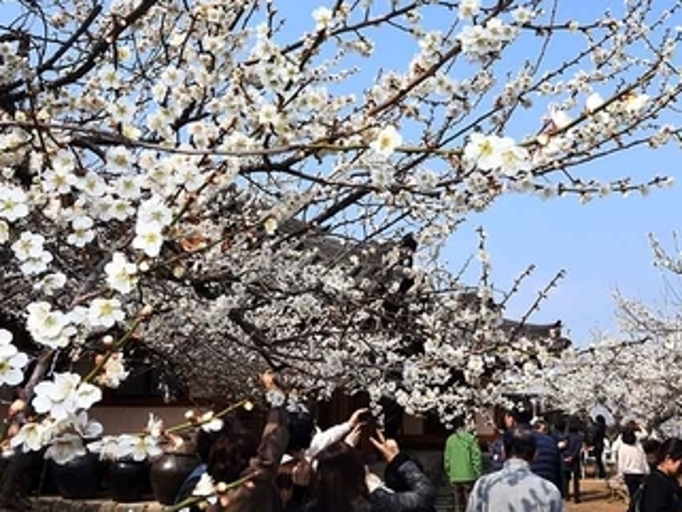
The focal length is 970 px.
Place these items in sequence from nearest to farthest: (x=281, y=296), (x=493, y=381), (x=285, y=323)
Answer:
1. (x=281, y=296)
2. (x=285, y=323)
3. (x=493, y=381)

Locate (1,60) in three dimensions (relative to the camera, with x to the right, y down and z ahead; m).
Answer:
(-1.38, -0.80, 4.09)

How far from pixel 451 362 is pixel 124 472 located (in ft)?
19.9

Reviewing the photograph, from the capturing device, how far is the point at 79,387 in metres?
2.39

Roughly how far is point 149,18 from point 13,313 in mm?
4678

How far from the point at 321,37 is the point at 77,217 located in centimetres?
99

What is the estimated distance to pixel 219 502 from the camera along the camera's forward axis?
4216 mm

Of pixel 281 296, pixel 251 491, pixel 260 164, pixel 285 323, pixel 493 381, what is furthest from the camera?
pixel 493 381

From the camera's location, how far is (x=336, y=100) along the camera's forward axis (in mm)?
3951

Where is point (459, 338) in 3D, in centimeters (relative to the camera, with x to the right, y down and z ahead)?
(112, 77, 909)

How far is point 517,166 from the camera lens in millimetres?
2420

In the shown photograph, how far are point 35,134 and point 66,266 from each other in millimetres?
1579

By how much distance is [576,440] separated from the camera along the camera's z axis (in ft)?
64.6

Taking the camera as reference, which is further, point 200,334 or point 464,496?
point 464,496

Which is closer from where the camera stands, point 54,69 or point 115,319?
point 115,319

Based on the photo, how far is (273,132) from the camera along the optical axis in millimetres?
3443

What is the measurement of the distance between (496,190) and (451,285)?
414 centimetres

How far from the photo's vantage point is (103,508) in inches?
486

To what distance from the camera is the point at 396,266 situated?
22.4 feet

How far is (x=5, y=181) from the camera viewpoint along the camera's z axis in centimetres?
365

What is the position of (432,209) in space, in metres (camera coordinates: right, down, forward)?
(0.40, -0.21, 4.24)

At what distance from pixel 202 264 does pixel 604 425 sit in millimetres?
23919

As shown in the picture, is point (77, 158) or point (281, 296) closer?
point (77, 158)
